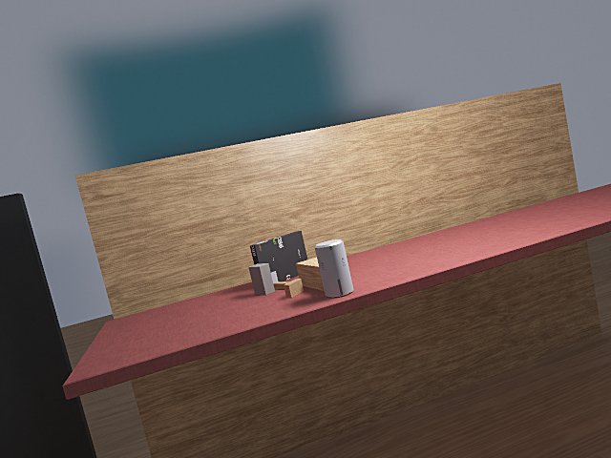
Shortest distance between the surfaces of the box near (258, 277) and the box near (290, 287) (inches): 3.6 inches
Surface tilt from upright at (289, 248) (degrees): 0 deg
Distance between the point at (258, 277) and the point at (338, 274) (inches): 11.1 inches
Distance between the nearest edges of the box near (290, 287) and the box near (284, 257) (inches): 6.2 inches
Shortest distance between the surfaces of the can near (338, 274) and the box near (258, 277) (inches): 8.1 inches
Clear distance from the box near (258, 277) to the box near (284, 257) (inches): 1.1 inches
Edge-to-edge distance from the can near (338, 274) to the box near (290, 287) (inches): 3.8 inches
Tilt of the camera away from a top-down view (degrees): 85 deg
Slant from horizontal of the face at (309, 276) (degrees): 90 deg
